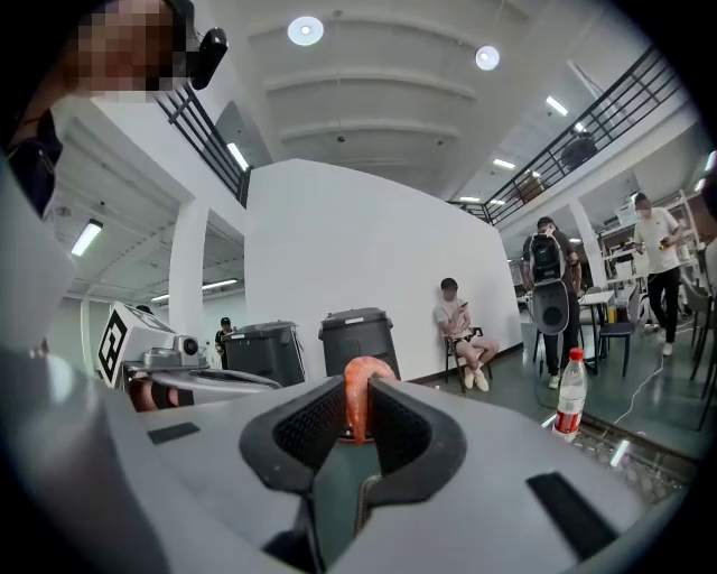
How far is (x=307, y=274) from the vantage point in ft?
6.19

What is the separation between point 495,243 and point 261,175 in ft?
12.26

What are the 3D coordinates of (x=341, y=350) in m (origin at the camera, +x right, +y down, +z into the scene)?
(-0.126, 0.432, 1.186)

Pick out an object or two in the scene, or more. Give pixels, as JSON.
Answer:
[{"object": "shrimp", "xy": [359, 387]}]

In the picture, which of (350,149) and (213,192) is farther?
(350,149)

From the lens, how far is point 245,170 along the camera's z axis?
6.925 ft

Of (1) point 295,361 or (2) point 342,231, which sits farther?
(2) point 342,231

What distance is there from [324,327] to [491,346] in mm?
1636

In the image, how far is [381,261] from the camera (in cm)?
196.6

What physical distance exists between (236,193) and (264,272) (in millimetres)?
1402

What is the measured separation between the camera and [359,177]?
6.867 feet

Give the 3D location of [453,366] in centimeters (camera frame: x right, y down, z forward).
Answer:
(118.5, 94.0, 185.6)

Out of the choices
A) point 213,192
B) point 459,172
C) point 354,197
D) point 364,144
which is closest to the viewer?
point 213,192

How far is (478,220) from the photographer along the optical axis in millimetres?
2198

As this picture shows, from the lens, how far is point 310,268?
74.64 inches

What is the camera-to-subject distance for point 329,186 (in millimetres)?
2042

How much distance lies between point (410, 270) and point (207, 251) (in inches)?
134.99

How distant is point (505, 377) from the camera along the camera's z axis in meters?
1.44
